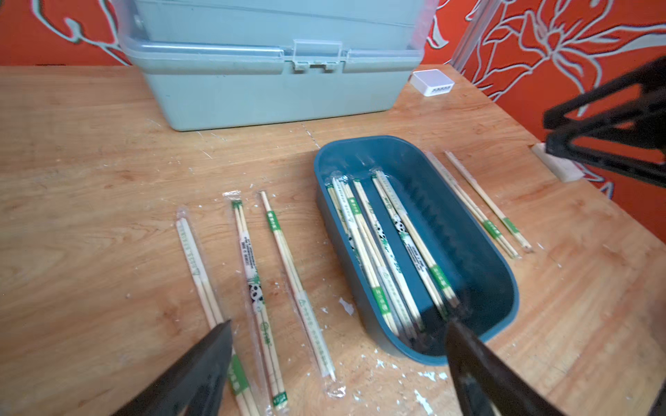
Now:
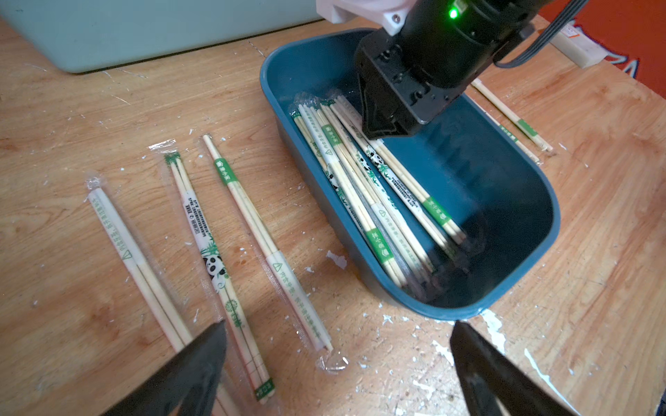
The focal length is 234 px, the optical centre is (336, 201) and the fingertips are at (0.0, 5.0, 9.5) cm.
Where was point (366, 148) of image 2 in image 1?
[380, 220]
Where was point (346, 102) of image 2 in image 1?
[369, 182]
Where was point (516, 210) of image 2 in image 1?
[490, 291]
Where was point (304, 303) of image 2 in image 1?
[318, 335]
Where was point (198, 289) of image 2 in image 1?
[241, 308]
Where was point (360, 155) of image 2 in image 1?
[378, 225]
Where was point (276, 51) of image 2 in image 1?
[328, 143]
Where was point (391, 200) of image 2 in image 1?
[397, 265]
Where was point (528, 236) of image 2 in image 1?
[495, 314]
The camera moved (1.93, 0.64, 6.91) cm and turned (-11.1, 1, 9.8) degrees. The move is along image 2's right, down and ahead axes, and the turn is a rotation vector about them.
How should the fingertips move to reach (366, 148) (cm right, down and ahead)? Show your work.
In image 1: (380, 220)
Lens distortion: small, but non-square pixels can throw off triangulation
Estimated depth ≈ 24.3 cm
Right of the camera ≈ 3.2 cm
Down from the camera ≈ -5.2 cm
From the fingertips = (right, down, depth) - fingertips = (3.2, -5.2, 24.3) - (0.0, 5.0, 9.5) = (3.2, -10.2, 14.8) cm
Between the fingers? no
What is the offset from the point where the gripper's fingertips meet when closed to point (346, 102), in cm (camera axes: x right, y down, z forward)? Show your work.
In image 1: (369, 182)
Lens distortion: small, but non-square pixels can throw off triangulation
Estimated depth ≈ 27.0 cm
Right of the camera ≈ 1.2 cm
Down from the camera ≈ -10.8 cm
From the fingertips = (right, down, depth) - fingertips = (1.2, -10.8, 27.0) - (0.0, 5.0, 9.5) = (1.2, -15.8, 17.5) cm
Between the fingers? no
